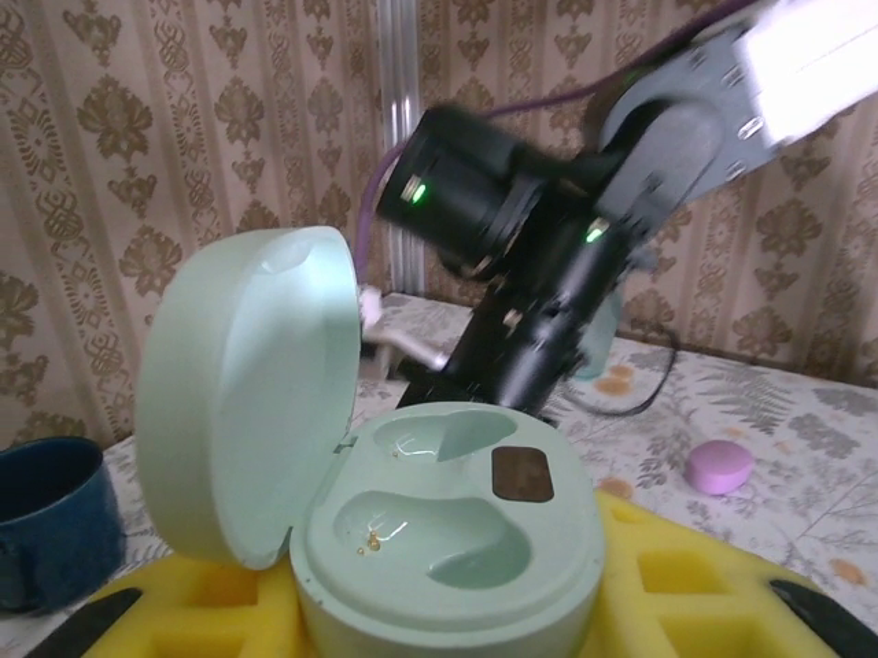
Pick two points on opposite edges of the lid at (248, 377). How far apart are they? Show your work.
Physical span ≈ 3.8 cm
Opposite edges: (212, 557), (278, 229)
Span in pixels = sqrt((278 - 212)^2 + (557 - 229)^2) = 335 px
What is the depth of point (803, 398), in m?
0.580
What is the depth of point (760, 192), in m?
0.630
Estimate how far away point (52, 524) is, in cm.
32.8
